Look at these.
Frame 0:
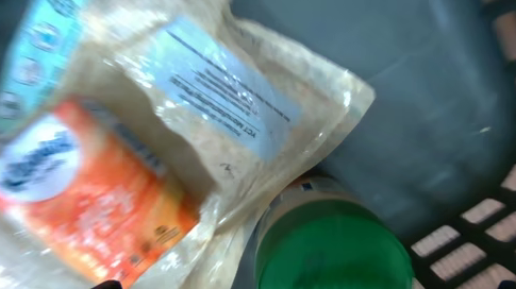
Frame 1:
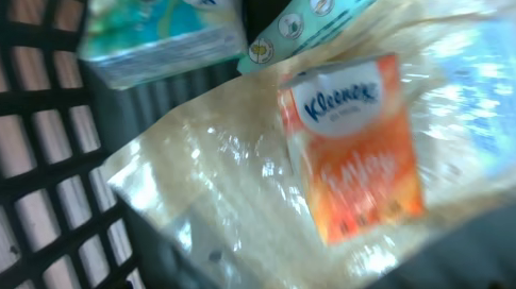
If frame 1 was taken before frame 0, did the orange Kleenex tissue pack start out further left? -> no
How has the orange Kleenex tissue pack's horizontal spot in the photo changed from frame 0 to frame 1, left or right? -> right
